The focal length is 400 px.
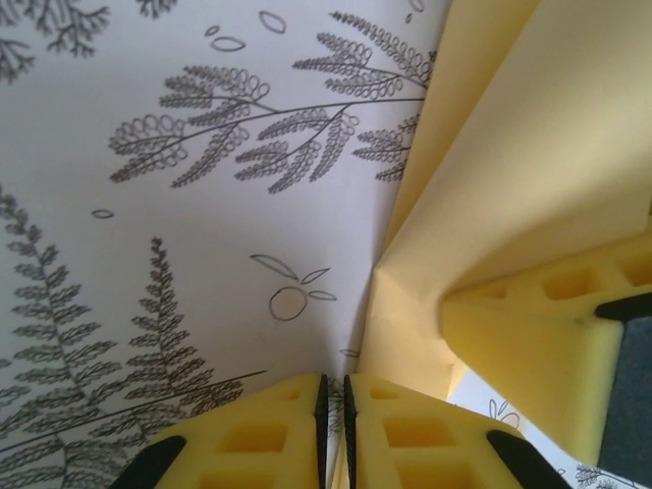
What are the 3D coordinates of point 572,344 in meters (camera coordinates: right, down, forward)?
(0.044, 0.018, 0.071)

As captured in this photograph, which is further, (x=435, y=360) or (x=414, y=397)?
(x=435, y=360)

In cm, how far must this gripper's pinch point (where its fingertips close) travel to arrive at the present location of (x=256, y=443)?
2.7

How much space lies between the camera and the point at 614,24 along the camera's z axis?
8.0cm

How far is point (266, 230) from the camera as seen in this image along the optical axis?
0.084 meters

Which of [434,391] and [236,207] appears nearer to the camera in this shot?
[236,207]

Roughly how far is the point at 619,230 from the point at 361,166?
0.059 metres

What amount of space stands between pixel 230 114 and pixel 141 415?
0.063 metres

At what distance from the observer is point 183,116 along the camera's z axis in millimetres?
74

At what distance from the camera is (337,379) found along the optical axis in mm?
97

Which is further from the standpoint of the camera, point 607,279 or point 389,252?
point 389,252

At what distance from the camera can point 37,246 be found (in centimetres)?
6.9

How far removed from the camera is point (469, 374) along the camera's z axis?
0.377ft

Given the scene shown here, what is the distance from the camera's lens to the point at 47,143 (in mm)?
67

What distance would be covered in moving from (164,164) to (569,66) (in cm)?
8.6

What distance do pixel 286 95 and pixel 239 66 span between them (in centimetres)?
1.1

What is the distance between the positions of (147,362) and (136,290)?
15mm

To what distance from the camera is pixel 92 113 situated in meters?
0.069

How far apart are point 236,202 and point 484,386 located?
0.091m

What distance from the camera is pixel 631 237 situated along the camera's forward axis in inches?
3.34

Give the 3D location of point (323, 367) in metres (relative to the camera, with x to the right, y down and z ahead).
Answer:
(-0.001, 0.029, 0.095)

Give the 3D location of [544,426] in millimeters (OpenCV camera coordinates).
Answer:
(45, 38, 83)

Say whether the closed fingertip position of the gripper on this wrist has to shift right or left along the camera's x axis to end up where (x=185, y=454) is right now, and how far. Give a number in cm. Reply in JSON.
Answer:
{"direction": "left", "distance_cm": 2.3}

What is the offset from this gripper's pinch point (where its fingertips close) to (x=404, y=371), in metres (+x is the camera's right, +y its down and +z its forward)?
(0.018, -0.001, 0.010)
